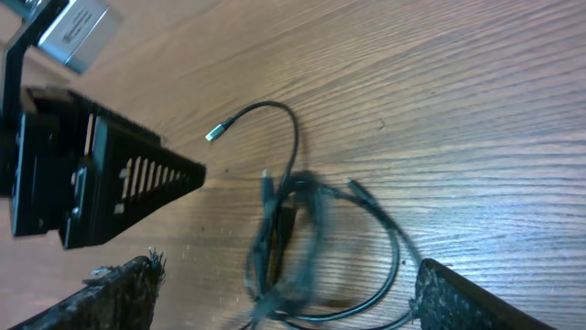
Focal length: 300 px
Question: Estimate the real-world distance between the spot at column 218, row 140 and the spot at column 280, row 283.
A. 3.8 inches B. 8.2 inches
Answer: B

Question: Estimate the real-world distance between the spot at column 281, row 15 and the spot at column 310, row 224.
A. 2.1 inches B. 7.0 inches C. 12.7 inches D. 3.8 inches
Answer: C

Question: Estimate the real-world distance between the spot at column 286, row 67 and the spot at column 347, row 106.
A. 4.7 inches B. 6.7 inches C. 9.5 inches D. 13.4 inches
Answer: A

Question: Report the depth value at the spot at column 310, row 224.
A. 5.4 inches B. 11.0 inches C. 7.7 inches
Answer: B

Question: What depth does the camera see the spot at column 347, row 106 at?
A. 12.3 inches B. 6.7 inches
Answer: A

